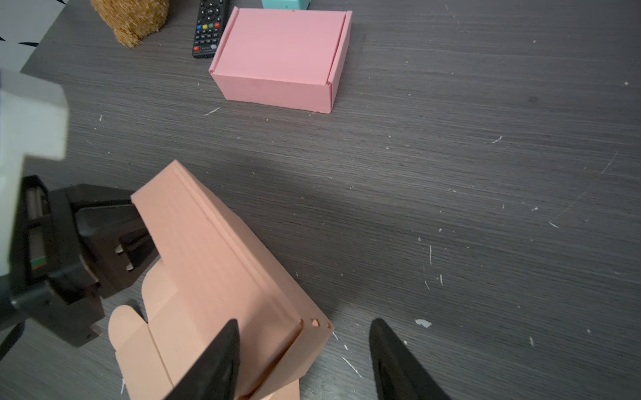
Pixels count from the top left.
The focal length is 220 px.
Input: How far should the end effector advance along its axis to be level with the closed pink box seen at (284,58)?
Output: 9.4 in
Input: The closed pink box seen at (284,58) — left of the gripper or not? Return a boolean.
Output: true
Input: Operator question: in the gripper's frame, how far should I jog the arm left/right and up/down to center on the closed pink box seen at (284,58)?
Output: 0.8 in to the left, 4.3 in up
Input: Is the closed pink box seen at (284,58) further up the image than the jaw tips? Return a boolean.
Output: true
